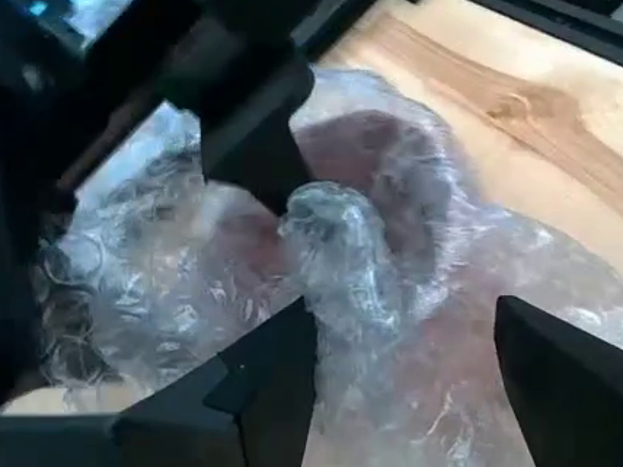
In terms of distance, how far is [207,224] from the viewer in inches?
5.79

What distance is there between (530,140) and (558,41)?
0.064 metres

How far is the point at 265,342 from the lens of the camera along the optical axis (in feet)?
0.263

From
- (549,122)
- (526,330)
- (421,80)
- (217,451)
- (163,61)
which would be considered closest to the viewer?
(217,451)

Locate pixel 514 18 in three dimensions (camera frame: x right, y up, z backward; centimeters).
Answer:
(12.0, 12.8, -26.6)

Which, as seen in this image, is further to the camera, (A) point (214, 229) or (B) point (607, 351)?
(A) point (214, 229)

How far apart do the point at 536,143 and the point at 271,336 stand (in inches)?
7.47

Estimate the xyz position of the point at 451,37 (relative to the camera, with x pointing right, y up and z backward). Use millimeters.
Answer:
(89, 125, -290)

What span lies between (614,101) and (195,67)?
7.47 inches

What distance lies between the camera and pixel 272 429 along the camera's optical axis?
0.235ft

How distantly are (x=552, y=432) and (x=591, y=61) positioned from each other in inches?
8.34

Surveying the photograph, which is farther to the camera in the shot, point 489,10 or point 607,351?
point 489,10

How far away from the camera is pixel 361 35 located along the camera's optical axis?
13.83 inches

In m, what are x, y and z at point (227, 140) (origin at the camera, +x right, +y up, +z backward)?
(-0.020, 0.023, -0.119)

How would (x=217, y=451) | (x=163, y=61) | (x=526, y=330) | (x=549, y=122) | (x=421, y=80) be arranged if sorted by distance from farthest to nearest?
(x=421, y=80), (x=549, y=122), (x=163, y=61), (x=526, y=330), (x=217, y=451)

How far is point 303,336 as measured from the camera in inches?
3.49

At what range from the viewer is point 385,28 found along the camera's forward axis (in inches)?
13.28

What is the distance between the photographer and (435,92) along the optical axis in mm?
275

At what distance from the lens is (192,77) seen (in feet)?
0.384

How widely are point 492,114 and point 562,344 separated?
195mm

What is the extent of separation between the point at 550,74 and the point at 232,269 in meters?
0.196

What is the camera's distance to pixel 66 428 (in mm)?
36

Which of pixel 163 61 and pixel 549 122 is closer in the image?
pixel 163 61
